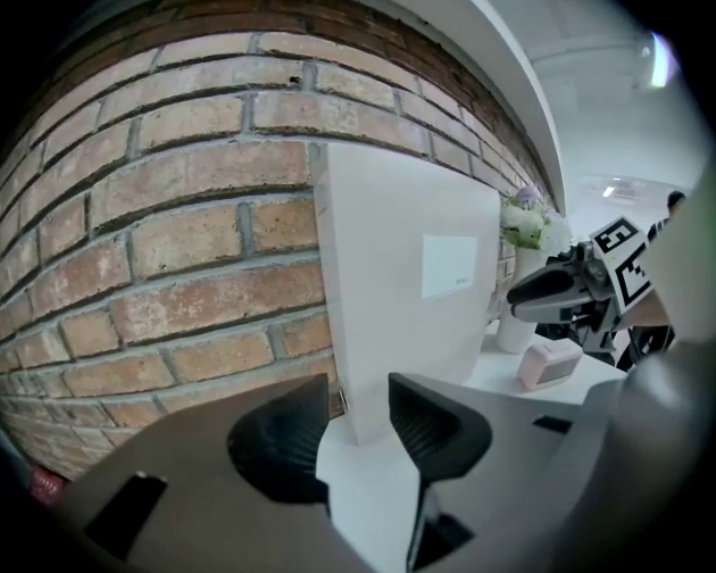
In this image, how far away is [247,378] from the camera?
0.531ft

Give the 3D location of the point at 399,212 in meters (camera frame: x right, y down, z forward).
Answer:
(0.031, -0.056, 0.122)

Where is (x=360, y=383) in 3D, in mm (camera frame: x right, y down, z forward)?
(3, 91, 148)

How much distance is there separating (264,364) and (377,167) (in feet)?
0.71

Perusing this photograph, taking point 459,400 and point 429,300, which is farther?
point 429,300

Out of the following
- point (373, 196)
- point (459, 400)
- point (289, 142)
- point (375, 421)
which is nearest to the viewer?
point (459, 400)

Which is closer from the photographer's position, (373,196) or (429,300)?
(373,196)

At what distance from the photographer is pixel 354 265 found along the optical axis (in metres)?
0.12

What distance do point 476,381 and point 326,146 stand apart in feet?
1.32

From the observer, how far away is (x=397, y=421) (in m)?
0.08

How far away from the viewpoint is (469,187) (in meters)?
0.15

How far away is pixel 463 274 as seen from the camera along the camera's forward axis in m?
0.17

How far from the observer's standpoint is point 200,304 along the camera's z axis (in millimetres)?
128

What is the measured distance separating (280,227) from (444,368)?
0.864 ft

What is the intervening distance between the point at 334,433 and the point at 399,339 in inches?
7.48

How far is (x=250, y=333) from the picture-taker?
15.6 centimetres

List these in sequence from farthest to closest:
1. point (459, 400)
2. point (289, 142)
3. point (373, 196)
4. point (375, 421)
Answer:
point (375, 421), point (289, 142), point (373, 196), point (459, 400)

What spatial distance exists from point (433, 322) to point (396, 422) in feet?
0.36

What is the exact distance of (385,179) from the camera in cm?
11.1

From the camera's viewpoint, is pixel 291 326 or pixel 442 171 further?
pixel 291 326

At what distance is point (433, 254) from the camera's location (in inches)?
5.79

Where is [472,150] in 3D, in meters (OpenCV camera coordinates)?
(0.235, -0.281, 0.262)

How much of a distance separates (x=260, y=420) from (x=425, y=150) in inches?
12.90
